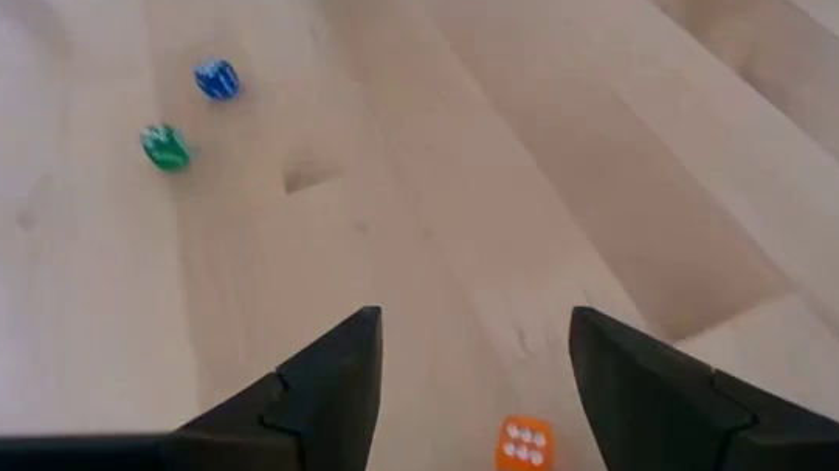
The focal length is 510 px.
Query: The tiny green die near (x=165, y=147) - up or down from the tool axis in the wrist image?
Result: Up
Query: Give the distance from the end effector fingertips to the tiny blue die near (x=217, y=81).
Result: 192 mm
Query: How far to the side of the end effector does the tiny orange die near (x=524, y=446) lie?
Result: 14 mm right
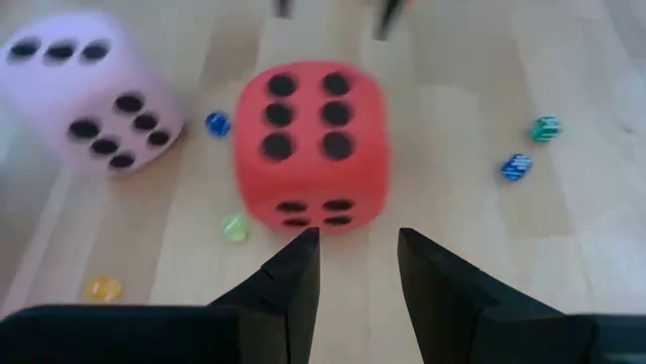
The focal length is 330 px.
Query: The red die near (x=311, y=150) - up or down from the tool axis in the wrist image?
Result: Up
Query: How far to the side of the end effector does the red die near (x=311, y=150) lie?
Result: 17 mm left
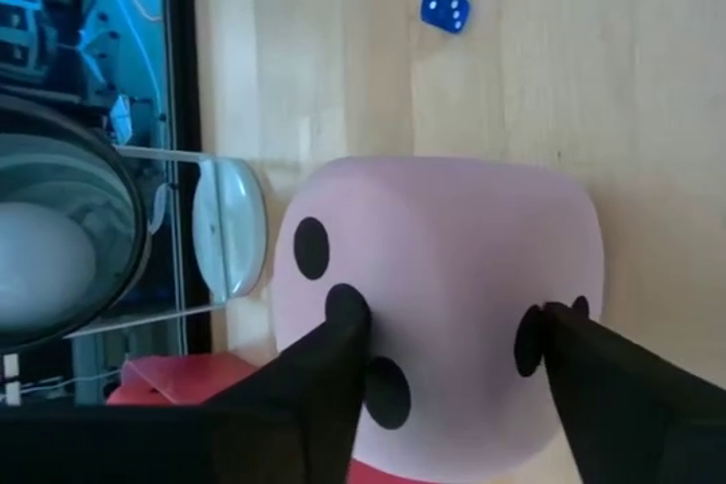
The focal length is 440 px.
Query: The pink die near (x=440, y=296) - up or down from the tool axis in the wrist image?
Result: Up
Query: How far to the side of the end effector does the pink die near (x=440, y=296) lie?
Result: 4 mm left
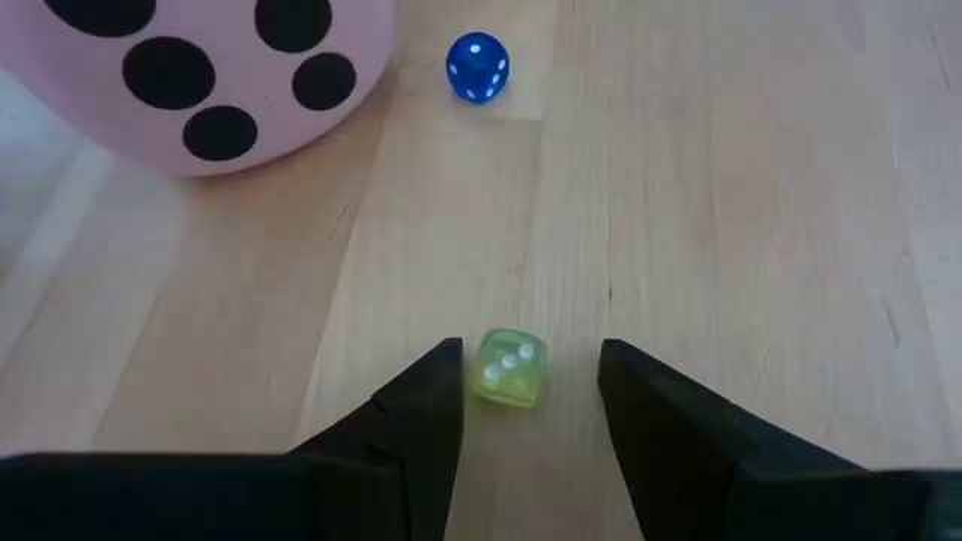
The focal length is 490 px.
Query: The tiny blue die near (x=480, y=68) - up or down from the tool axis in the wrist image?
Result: Up
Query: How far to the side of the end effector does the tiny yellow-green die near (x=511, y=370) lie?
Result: 5 mm left
